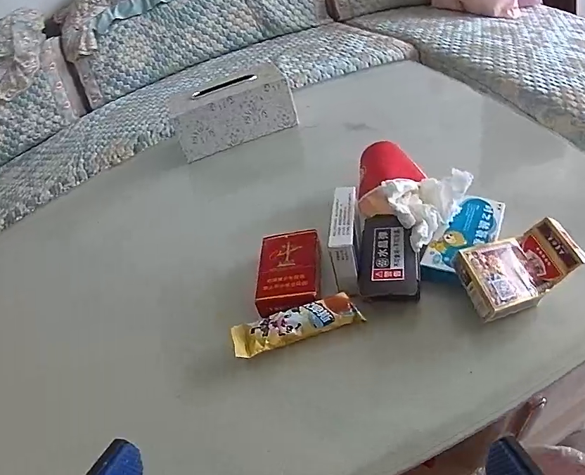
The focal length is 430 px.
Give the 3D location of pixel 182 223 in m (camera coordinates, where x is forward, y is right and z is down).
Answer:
(0.543, -0.140, -0.020)

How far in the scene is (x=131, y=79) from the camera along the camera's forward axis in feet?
4.44

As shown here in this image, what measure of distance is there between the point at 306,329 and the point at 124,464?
0.856ft

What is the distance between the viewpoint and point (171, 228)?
1.778ft

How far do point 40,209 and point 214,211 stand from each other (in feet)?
1.41

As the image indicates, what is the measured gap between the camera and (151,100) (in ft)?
3.96

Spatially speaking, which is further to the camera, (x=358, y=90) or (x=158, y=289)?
(x=358, y=90)

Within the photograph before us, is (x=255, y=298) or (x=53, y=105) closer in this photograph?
(x=255, y=298)

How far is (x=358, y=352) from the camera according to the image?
339 mm

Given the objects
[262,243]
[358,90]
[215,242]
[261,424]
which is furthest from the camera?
[358,90]

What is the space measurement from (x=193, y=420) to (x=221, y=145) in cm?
45.2

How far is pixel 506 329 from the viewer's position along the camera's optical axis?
321 mm

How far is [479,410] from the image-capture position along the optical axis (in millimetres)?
276

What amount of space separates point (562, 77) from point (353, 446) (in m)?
0.94

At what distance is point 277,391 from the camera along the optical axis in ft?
1.08

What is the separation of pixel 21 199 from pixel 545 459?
121.3 centimetres

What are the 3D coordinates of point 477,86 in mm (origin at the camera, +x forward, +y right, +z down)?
(910, 423, -374)

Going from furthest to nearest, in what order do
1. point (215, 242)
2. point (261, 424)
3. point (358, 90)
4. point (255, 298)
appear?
point (358, 90), point (215, 242), point (255, 298), point (261, 424)

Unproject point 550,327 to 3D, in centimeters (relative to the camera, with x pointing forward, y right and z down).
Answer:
(31.1, 21.7, 6.8)

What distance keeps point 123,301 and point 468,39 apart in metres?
1.11

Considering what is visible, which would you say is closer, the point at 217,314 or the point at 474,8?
the point at 217,314

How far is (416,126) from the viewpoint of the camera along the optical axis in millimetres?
605

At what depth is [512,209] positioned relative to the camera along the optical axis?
42.8cm
